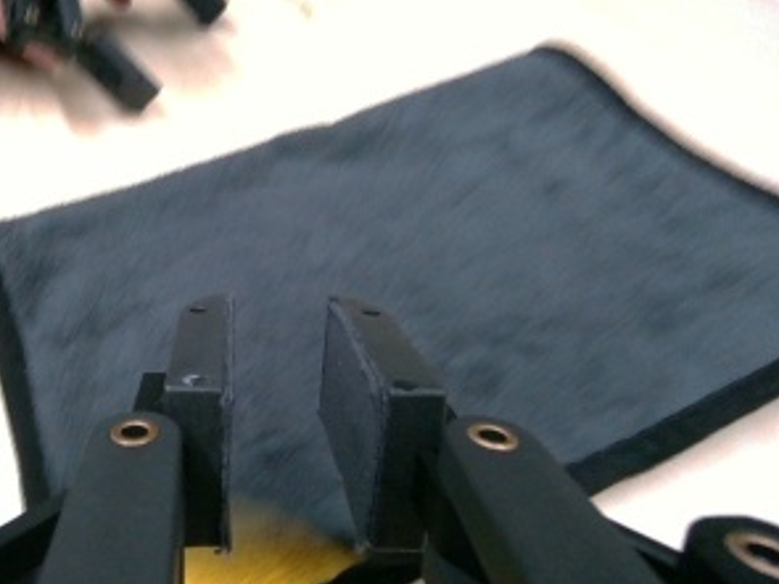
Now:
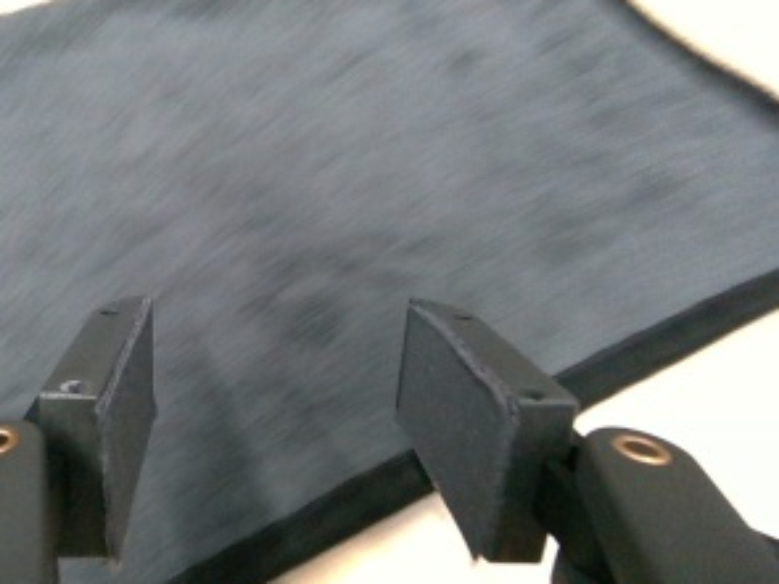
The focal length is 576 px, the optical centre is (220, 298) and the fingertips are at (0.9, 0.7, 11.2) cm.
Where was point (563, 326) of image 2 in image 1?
[676, 378]
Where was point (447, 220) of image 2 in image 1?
[566, 305]
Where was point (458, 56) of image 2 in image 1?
[548, 184]
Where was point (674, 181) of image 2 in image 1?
[740, 270]
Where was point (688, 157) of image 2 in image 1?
[747, 252]
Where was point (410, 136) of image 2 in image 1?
[524, 244]
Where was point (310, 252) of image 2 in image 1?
[467, 330]
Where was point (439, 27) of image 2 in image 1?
[530, 163]
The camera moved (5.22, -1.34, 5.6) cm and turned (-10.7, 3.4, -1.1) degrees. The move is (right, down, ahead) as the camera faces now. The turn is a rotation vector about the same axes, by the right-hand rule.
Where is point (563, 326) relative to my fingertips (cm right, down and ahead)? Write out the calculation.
Match in image 1: (676, 378)
Lens distortion: small
With the camera's turn undone = (676, 378) rotated by (10.7, -3.4, 1.1) degrees = (618, 277)
Parallax in x = 618 − 563 = 55 px
Pixels from centre = 618 − 220 = 398 px
Depth = (focal length × move right − pixels from centre × move ahead) / parallax = (576 × 5.22 − 398 × 5.6) / 55 = (3006.72 − 2228.8) / 55 = 777.92 / 55 = 14.1 cm
Right of the camera = (x − centre x) × depth / focal length = (563 − 220) × 14.1 / 576 = 8.4 cm
Down from the camera = (y − centre y) × depth / focal length = (326 − 298) × 14.1 / 576 = 0.7 cm
From the fingertips = (right, down, depth) − fingertips = (8.4, 0.7, 14.1) − (0.9, 0.7, 11.2) = (7.5, 0.0, 2.9) cm
Is that point where the fingertips would close? no
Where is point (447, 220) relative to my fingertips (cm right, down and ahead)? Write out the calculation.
Match in image 1: (566, 305)
Lens distortion: small
With the camera's turn undone = (566, 305) rotated by (10.7, -3.4, 1.1) degrees = (526, 204)
Parallax in x = 526 − 447 = 79 px
Pixels from centre = 526 − 220 = 306 px
Depth = (focal length × move right − pixels from centre × move ahead) / parallax = (576 × 5.22 − 306 × 5.6) / 79 = (3006.72 − 1713.6) / 79 = 1293.12 / 79 = 16.4 cm
Right of the camera = (x − centre x) × depth / focal length = (447 − 220) × 16.4 / 576 = 6.5 cm
Down from the camera = (y − centre y) × depth / focal length = (220 − 298) × 16.4 / 576 = -2.2 cm
From the fingertips = (right, down, depth) − fingertips = (6.5, -2.2, 16.4) − (0.9, 0.7, 11.2) = (5.6, -2.9, 5.2) cm
Is that point where the fingertips would close? no
